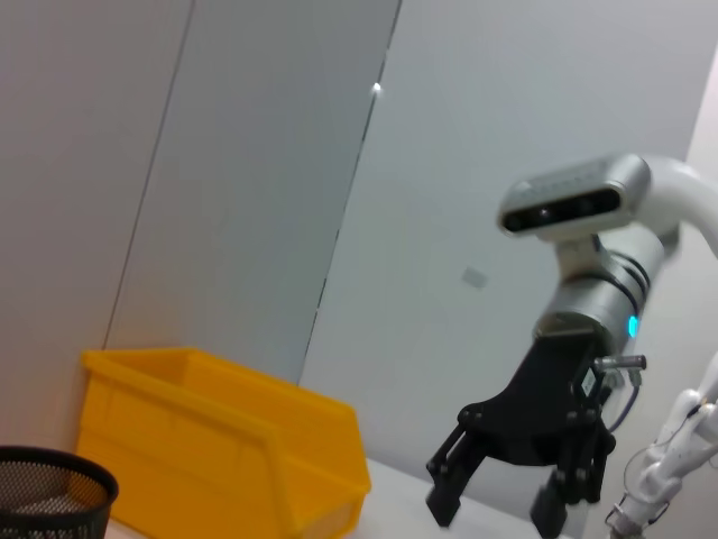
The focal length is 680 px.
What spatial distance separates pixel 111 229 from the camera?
0.542 metres

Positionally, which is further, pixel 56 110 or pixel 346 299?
pixel 346 299

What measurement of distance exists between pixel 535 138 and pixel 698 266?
5.300ft

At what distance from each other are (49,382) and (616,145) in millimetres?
671

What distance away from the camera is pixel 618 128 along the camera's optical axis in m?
0.830

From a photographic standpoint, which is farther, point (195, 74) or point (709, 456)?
point (709, 456)

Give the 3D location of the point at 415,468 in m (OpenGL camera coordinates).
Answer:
(0.082, -0.252, -0.881)

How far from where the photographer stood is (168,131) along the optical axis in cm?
57.6

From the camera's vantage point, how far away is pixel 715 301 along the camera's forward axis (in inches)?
86.27

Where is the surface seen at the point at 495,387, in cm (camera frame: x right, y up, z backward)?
(18.0, -14.5, -86.0)

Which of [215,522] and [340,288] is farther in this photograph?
[340,288]

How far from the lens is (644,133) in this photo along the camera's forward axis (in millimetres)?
820

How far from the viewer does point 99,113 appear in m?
0.503

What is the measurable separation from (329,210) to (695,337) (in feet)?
5.750

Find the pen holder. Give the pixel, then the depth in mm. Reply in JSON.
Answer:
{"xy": [46, 494], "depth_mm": 370}

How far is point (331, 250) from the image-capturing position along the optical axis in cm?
93.8

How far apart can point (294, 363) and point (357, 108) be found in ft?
1.146

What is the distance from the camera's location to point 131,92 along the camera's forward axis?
0.528 meters
